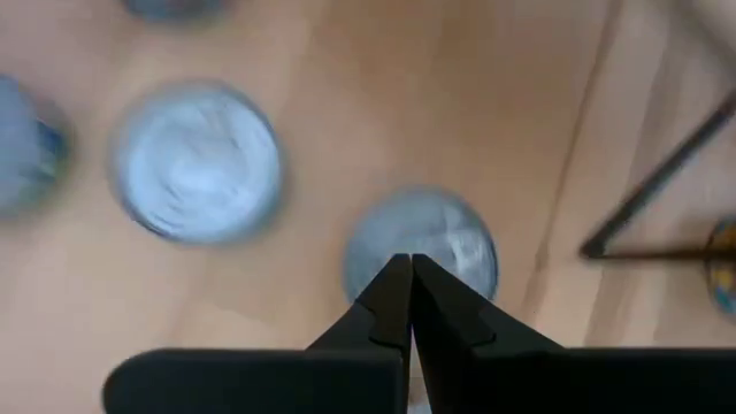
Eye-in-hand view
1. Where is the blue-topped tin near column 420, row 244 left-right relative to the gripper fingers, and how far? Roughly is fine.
2 cm right
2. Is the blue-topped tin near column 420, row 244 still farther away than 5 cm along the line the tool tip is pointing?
Yes
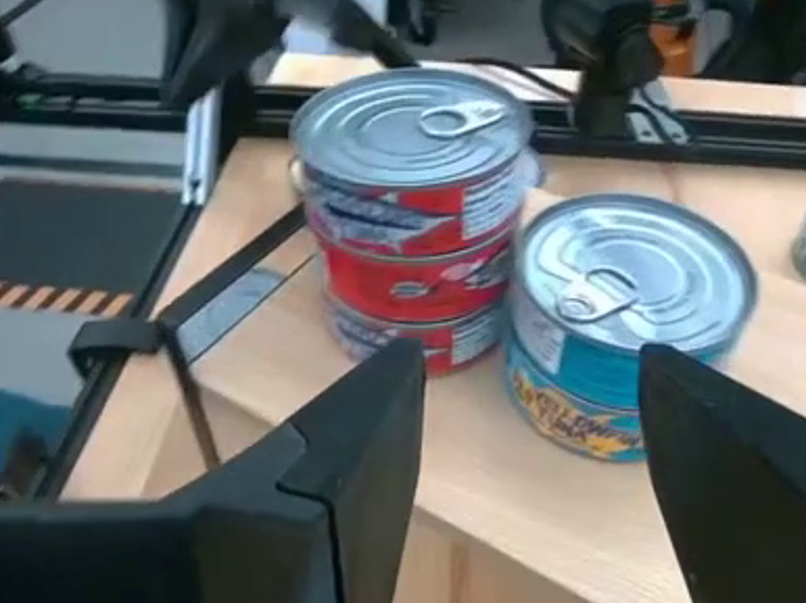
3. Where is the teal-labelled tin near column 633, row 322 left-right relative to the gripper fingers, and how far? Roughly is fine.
4 cm right
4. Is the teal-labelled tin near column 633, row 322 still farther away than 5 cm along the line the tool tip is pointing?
Yes
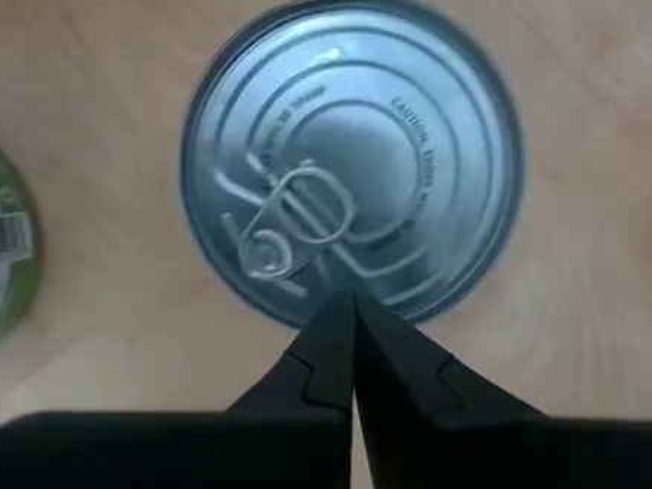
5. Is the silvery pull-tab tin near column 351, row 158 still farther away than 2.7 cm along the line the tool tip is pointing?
Yes
